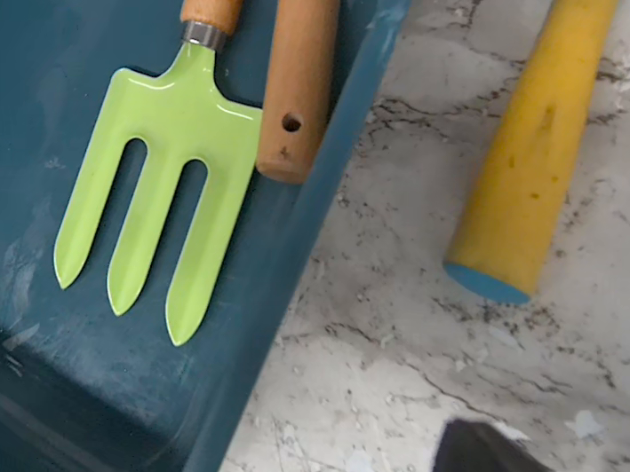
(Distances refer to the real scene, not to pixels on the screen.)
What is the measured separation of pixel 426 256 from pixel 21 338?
0.159 meters

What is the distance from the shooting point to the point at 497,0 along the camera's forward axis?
23.4cm

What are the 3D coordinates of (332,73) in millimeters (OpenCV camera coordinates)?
(5, -54, 215)

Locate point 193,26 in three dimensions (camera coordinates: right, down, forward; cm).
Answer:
(-4.5, -7.4, 21.6)

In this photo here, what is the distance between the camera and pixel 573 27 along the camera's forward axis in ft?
0.696

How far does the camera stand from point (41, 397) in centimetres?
22.8

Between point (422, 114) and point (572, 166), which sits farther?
point (422, 114)

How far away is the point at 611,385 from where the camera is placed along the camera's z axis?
0.219 meters

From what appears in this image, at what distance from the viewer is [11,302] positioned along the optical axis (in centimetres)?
23.5

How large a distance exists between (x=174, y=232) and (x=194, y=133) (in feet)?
0.123

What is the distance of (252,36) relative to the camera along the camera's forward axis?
9.19 inches

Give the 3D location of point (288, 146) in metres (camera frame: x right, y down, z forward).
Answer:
(-0.010, -0.028, 0.203)

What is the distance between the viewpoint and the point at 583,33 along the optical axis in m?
0.212

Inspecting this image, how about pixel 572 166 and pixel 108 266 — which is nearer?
pixel 572 166

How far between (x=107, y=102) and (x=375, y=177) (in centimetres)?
10.4

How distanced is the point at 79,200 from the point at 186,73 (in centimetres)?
6.3

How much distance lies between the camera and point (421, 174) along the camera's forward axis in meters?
0.230

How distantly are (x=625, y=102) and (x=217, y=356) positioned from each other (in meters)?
0.157

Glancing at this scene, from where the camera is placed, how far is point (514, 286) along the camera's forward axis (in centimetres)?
20.2

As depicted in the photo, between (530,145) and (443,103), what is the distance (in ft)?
0.122
